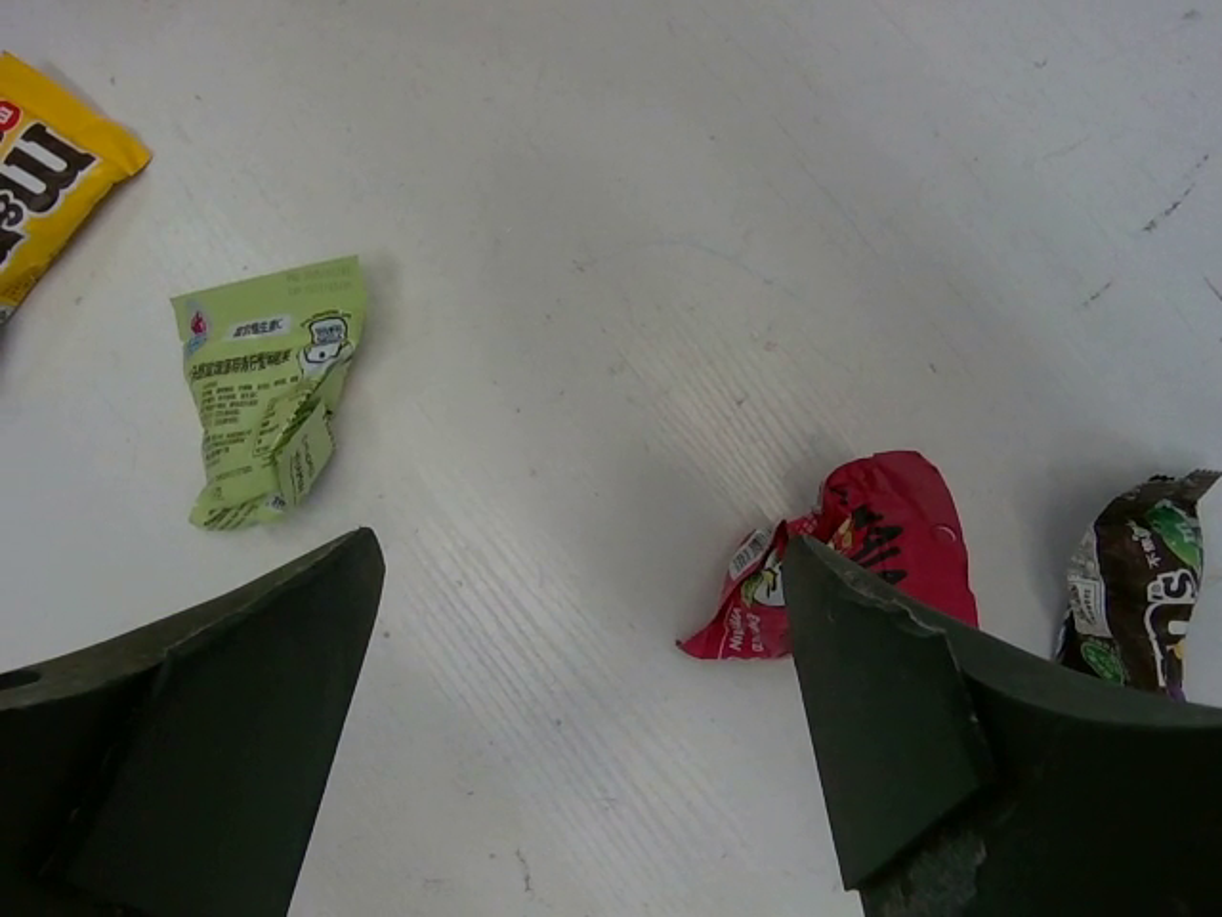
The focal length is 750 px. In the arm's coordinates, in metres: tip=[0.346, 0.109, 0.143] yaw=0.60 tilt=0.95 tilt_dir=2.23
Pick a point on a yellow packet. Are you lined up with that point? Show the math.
Yellow packet: at (65, 153)
Where the gripper would land, going straight down: (621, 534)
Gap right in the picture: about -0.211 m
Gap up in the picture: about 0.142 m
Picture right, in the arm's axes = (cos(yaw), sin(yaw)) = (cos(0.60), sin(0.60)) = (0.825, 0.565)
Picture up, in the arm's axes = (-sin(yaw), cos(yaw)) = (-0.565, 0.825)
Move = gap right * picture right + gap up * picture up = -0.211 * (0.825, 0.565) + 0.142 * (-0.565, 0.825) = (-0.254, -0.002) m
New position = tip + move = (0.346, 0.109) + (-0.254, -0.002) = (0.092, 0.107) m
Distance to move = sqrt((-0.254)^2 + (-0.002)^2) = 0.254 m
Lined up (within 0.02 m)? 0.254 >= 0.02, so no
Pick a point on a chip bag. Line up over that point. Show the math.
Chip bag: at (270, 342)
Where the gripper would land, going straight down: (621, 534)
Gap right in the picture: about -0.130 m
Gap up in the picture: about 0.069 m
Picture right, in the arm's axes = (cos(yaw), sin(yaw)) = (cos(0.60), sin(0.60)) = (0.825, 0.565)
Picture up, in the arm's axes = (-sin(yaw), cos(yaw)) = (-0.565, 0.825)
Move = gap right * picture right + gap up * picture up = -0.130 * (0.825, 0.565) + 0.069 * (-0.565, 0.825) = (-0.146, -0.017) m
New position = tip + move = (0.346, 0.109) + (-0.146, -0.017) = (0.200, 0.092) m
Distance to move = sqrt((-0.146)^2 + (-0.017)^2) = 0.147 m
Lined up to begin with (within 0.02 m)? 0.147 >= 0.02, so no
